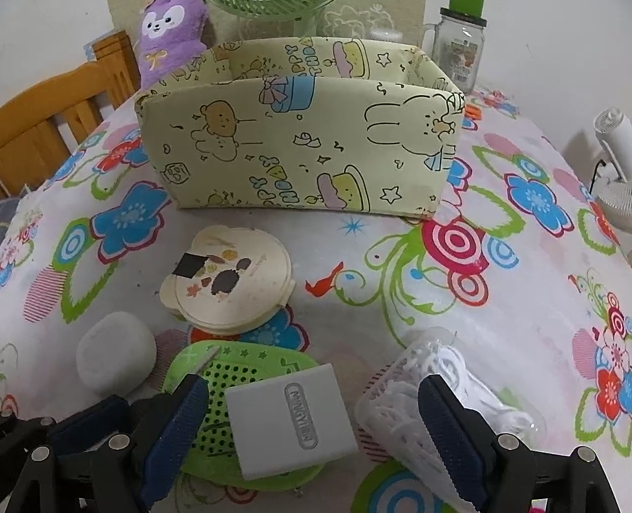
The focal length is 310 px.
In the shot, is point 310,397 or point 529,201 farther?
point 529,201

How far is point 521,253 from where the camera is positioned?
0.19 meters

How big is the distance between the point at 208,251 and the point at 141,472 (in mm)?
147

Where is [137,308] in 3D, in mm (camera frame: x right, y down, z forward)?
(-116, 30, 171)

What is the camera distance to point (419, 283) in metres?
0.18

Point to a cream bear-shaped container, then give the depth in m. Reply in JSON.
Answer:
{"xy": [228, 280], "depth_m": 0.171}

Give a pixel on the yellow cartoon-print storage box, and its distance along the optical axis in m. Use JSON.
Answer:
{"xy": [294, 155], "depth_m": 0.175}

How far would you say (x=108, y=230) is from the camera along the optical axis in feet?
0.72

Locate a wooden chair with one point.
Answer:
[32, 122]

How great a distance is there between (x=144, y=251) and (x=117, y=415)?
12.3 centimetres

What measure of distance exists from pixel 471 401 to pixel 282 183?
0.17 metres

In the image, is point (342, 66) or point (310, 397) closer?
point (310, 397)

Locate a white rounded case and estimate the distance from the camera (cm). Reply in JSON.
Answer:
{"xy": [114, 354], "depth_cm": 13.2}

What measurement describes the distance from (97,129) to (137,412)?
477mm

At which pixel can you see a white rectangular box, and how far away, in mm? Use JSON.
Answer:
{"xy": [290, 421], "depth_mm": 101}

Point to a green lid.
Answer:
(467, 1)

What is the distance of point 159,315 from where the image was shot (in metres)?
0.17

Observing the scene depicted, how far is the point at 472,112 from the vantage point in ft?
1.15

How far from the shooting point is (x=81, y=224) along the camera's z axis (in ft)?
0.75

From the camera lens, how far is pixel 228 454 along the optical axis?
0.374 feet

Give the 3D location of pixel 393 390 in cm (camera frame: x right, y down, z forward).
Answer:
(3.6, 6.0, 12.6)

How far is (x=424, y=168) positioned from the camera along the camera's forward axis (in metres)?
0.17

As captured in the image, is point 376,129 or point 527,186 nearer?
point 376,129
